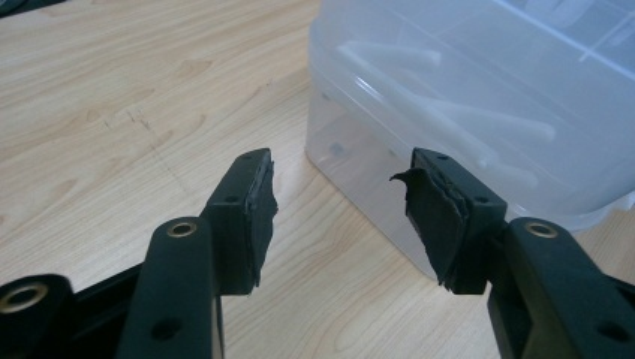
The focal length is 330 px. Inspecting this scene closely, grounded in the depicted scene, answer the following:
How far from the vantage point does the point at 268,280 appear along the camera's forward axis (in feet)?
0.76

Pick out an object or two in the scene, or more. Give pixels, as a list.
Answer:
- box wall (451, 112)

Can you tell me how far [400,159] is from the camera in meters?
0.19

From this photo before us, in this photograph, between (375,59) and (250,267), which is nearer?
(250,267)

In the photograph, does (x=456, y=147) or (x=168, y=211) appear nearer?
(x=456, y=147)

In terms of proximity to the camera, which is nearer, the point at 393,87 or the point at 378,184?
the point at 393,87

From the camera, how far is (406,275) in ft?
0.79

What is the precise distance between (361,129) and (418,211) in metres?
0.11

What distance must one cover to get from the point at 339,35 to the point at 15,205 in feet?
0.88

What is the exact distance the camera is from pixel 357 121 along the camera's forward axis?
0.21m

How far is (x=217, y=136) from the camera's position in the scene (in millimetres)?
294

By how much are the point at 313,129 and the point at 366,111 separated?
0.248 ft

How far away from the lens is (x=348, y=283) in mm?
235

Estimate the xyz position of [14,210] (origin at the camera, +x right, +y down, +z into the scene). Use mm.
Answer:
(-226, 23, 240)

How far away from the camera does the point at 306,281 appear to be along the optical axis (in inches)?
9.19

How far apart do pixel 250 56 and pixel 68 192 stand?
216mm

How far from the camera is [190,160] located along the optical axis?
278 mm

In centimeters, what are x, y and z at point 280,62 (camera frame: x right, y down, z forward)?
(-4.0, -12.9, 35.5)
